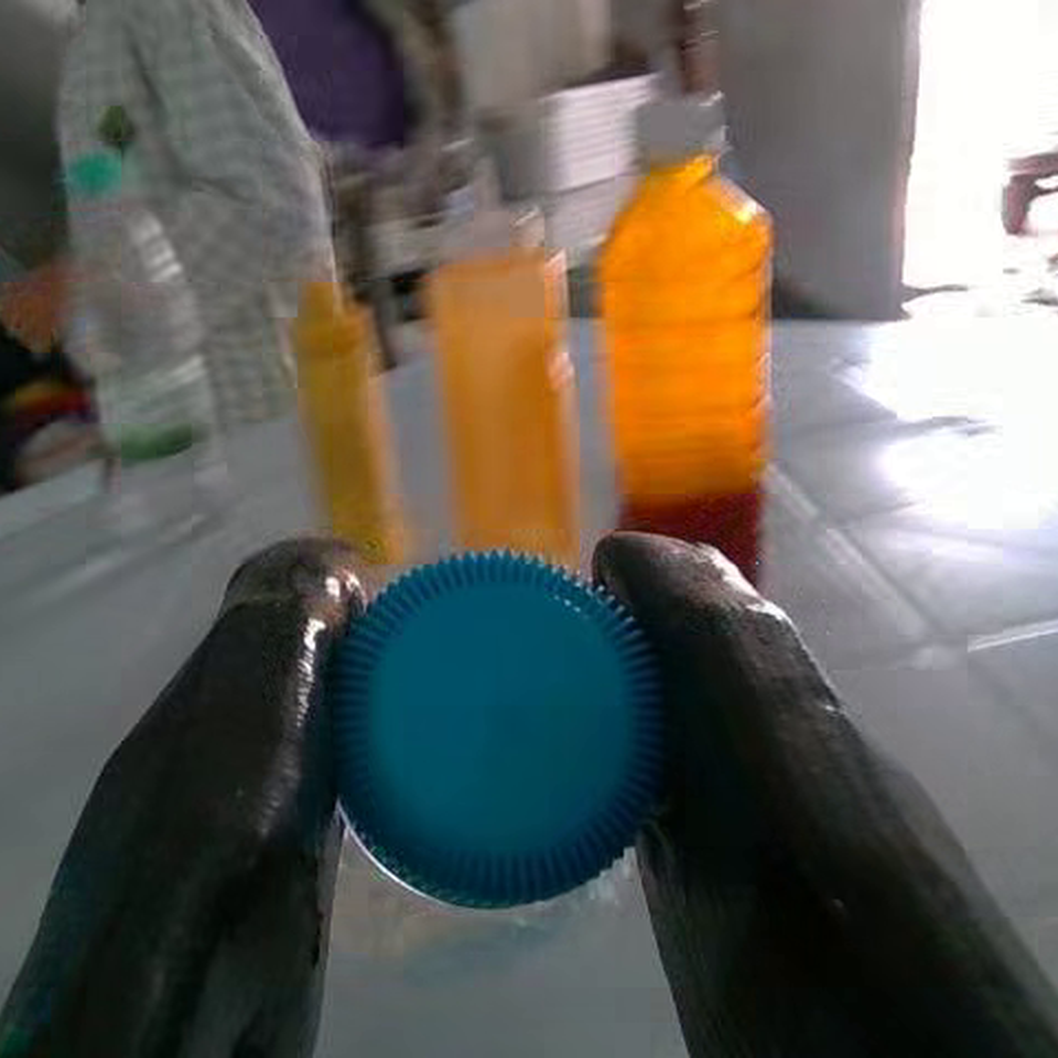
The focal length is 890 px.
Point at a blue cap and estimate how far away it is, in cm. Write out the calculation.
Pixel: (499, 728)
Edge pixels: (498, 552), (498, 909)
Size in the image = 909 − 552 = 357 px
Actual size ≈ 3.0 cm
Distance from the camera = focal length × actual size ÷ size in the image = 890 × 3.0 ÷ 357 = 7.5 cm
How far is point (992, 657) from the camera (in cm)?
30.7
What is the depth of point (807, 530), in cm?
40.9
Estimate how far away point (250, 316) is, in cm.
103.0
